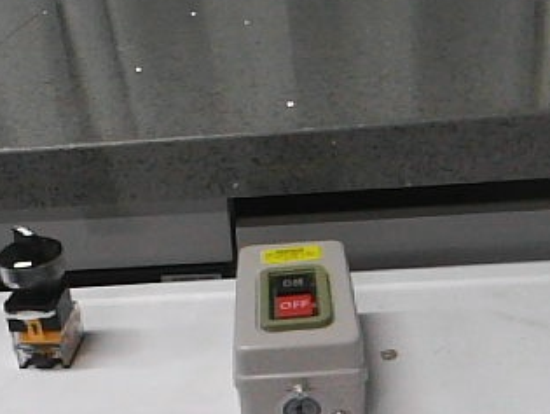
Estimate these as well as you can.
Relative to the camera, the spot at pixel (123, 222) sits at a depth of 52.1 cm.
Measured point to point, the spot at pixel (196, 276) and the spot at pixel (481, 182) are 18.1 cm apart.
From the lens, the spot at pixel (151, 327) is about 48.6 cm away.
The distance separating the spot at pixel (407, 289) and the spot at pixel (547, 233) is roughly 8.8 cm.
